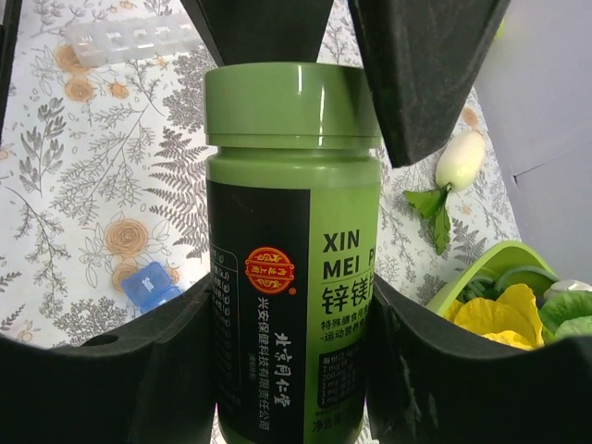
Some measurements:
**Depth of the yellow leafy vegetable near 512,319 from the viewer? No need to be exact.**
0.36 m or so.

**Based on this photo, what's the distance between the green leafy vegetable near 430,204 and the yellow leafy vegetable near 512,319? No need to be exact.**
Roughly 0.19 m.

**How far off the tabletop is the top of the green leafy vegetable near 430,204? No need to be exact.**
Its top is 0.04 m up.

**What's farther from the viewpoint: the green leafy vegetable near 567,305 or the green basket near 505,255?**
Probably the green basket.

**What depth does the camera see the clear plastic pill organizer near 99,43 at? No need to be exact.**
The depth is 0.39 m.

